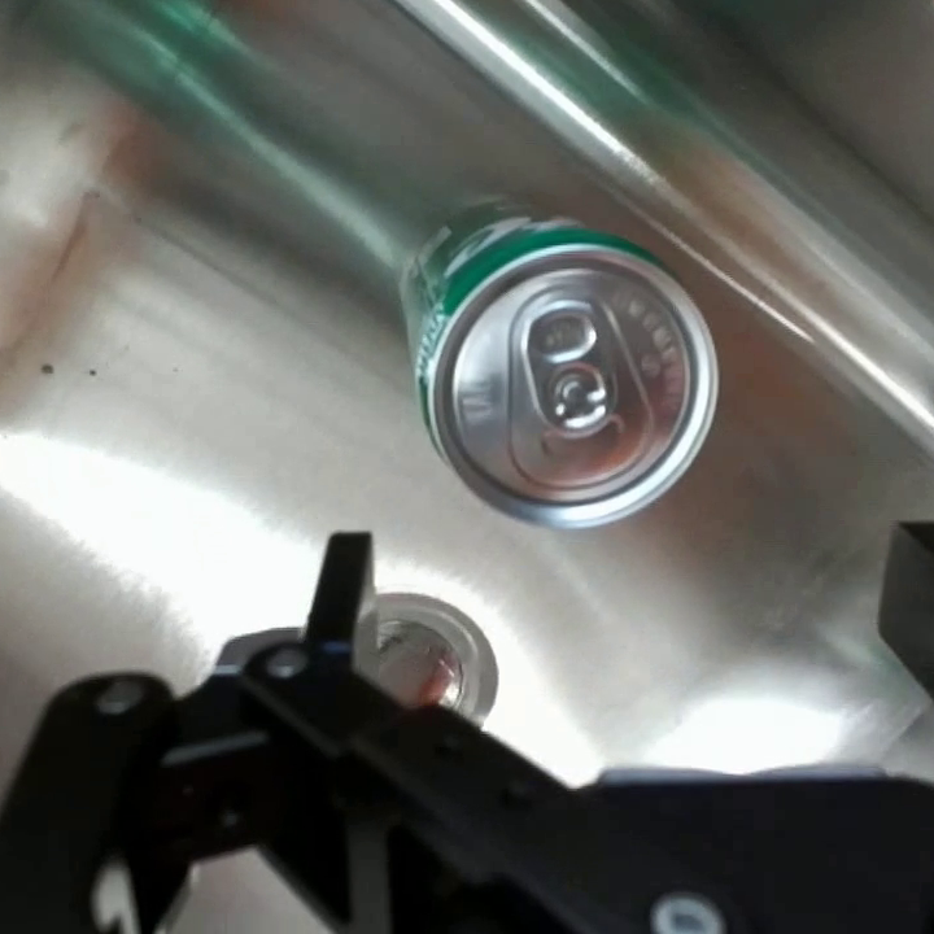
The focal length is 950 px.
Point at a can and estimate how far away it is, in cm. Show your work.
Pixel: (566, 361)
Edges: (540, 217), (593, 524)
Span in the image = √((593 − 540)² + (524 − 217)²) = 312 px
True span ≈ 5.6 cm
Distance = focal length × true span ÷ span in the image = 950 × 5.6 ÷ 312 = 17.1 cm
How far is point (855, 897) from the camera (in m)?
0.082
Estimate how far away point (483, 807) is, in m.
0.085
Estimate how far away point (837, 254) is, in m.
0.246
